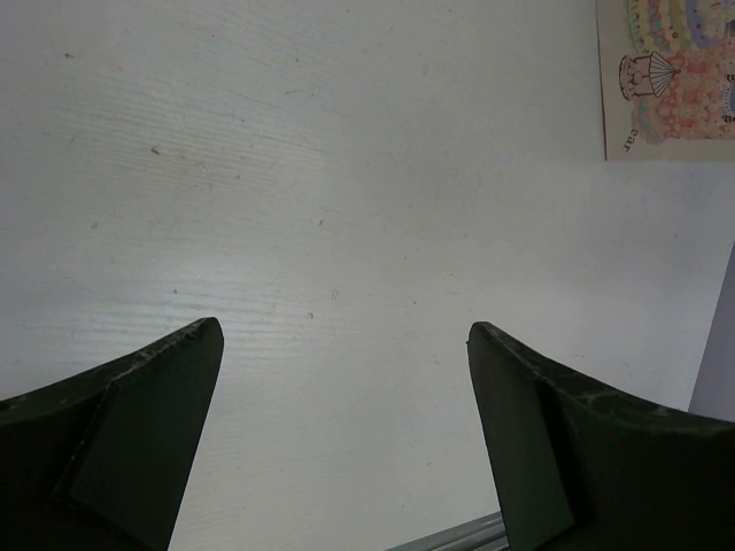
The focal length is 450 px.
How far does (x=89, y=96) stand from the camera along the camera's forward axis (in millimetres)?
188

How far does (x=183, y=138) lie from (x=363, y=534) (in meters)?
0.30

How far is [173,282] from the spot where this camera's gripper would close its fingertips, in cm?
11.5

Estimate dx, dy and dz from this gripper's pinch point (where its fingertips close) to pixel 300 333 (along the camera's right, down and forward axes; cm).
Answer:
(-3.0, 1.5, 12.0)

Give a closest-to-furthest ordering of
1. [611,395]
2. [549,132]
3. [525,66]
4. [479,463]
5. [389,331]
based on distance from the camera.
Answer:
1. [611,395]
2. [389,331]
3. [525,66]
4. [549,132]
5. [479,463]

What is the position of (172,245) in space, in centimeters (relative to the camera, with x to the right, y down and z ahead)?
(-9.1, -1.7, 21.9)

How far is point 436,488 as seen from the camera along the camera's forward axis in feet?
1.22

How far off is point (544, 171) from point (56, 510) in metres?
0.38

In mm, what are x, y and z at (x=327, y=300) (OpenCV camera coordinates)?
(-19, 12, 276)

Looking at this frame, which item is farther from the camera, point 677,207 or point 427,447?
point 677,207

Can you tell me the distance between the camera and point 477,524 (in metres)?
0.42

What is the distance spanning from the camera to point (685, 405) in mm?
656

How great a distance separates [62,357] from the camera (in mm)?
202

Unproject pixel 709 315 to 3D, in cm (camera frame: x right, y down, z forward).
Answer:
(49.9, 5.0, 63.5)

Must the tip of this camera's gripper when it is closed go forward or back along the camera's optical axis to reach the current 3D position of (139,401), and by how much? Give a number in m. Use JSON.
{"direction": "back", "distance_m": 0.053}

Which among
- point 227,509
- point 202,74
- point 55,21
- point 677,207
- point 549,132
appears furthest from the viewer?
point 677,207

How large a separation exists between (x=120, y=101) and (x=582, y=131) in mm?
356

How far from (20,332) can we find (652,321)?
1.993 feet

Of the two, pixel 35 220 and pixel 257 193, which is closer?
pixel 35 220

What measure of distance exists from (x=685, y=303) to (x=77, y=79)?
0.68 meters

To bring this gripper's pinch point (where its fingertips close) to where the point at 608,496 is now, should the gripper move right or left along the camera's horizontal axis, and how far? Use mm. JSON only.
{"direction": "right", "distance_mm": 42}

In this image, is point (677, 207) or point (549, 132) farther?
point (677, 207)

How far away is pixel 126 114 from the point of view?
7.76 inches

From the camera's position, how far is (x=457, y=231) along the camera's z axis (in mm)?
325

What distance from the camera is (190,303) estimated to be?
230 millimetres

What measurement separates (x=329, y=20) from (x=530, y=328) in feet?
0.97

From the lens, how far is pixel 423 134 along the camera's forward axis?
290 mm
